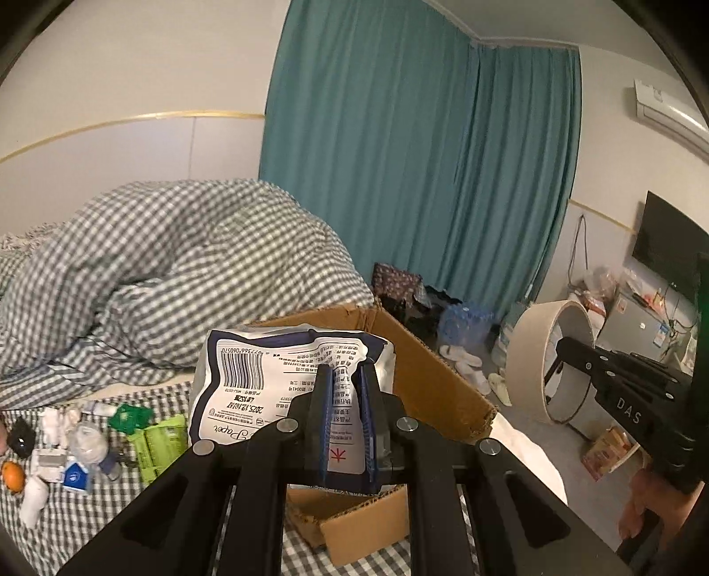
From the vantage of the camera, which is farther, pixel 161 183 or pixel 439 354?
pixel 439 354

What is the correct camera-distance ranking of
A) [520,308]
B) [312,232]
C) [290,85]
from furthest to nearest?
[520,308]
[290,85]
[312,232]

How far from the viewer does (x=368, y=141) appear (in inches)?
56.04

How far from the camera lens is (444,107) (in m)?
1.527

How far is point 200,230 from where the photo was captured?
0.435 meters

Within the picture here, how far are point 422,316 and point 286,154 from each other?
1.405 m

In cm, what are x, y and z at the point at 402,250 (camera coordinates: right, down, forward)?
(45.7, -41.3, 208.1)

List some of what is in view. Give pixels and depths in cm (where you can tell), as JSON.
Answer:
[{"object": "orange", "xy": [12, 475]}, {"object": "bunched checked duvet", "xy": [169, 266], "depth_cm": 39.8}, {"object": "open cardboard box", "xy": [426, 381], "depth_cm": 36.1}, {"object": "green packet", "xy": [162, 443], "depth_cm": 28.1}]

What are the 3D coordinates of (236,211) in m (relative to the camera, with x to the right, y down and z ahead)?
(-0.215, -0.185, 0.496)

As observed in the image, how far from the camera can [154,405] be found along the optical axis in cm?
36.5

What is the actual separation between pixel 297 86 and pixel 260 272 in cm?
117.6

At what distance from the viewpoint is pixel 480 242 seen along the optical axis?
200.8cm

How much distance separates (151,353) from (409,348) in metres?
0.423

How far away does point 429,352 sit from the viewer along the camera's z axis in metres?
0.355

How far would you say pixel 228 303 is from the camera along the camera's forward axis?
1.379 feet

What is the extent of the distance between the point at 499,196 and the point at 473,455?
2194 mm

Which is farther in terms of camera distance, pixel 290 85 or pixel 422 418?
pixel 290 85

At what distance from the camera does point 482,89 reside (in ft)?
4.936
